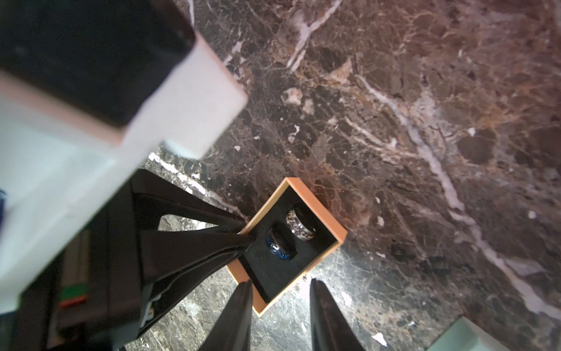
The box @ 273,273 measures 52 mm across.
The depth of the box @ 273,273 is 150 mm.
